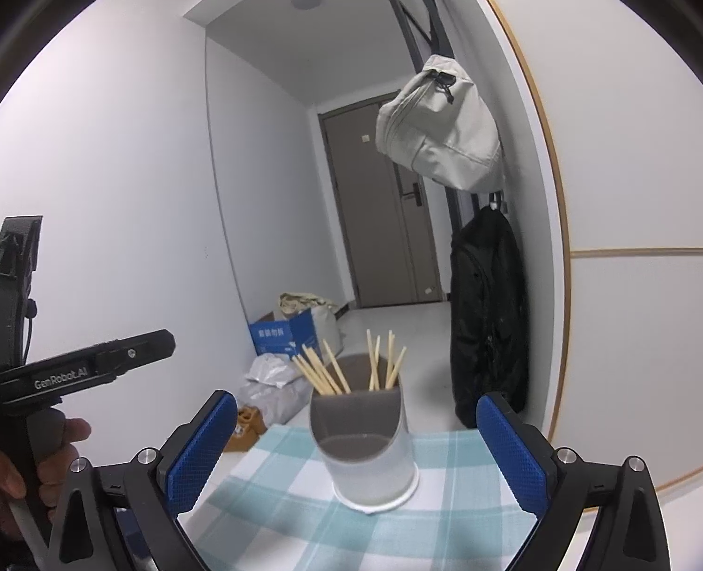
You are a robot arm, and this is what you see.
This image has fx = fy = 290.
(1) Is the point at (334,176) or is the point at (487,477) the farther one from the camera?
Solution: the point at (334,176)
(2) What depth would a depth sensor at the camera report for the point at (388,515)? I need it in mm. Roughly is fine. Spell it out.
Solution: two hundred sixty-two millimetres
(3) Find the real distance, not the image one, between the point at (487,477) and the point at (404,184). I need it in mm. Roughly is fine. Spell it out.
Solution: two thousand four hundred forty-nine millimetres
